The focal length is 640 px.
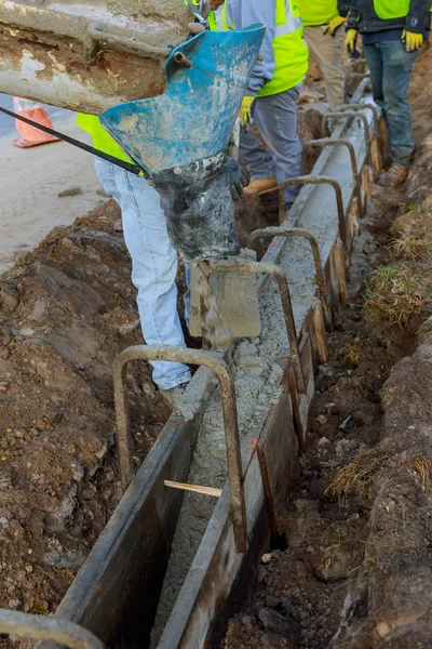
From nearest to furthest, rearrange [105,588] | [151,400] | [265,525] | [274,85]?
[105,588] → [265,525] → [151,400] → [274,85]

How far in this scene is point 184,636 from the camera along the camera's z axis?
6.84ft

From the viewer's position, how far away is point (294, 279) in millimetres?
4031

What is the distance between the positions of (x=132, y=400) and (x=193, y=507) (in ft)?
3.15

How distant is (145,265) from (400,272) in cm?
174

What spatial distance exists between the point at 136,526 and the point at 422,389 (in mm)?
1459

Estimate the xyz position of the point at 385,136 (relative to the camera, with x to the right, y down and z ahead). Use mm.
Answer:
(1950, -2162, 7441)

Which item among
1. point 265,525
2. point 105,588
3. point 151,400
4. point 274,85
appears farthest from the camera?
point 274,85

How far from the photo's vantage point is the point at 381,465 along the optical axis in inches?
104

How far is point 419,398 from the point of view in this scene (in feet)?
9.62

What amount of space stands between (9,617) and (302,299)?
2735mm

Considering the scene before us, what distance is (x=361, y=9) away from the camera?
5.68m

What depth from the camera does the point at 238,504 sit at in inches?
93.5

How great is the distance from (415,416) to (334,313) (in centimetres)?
161

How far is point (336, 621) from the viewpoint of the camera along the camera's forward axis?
91.8 inches

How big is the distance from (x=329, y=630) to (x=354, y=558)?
30 centimetres

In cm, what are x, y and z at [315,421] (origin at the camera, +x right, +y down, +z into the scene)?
(54, 52, 350)

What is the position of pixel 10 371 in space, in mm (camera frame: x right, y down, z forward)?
(-1046, 239, 3279)

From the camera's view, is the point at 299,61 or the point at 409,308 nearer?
the point at 409,308

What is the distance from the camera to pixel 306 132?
730cm

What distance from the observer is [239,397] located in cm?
305

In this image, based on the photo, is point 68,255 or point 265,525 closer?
point 265,525

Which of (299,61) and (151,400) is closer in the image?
(151,400)
